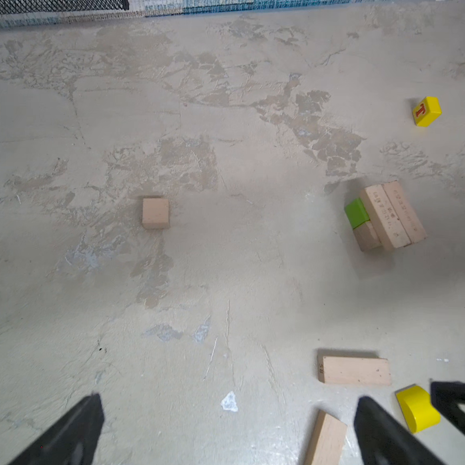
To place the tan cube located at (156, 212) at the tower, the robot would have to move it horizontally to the right in the image.
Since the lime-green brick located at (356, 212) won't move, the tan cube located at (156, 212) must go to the right in the image to meet it.
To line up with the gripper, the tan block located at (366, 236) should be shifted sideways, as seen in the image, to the left.
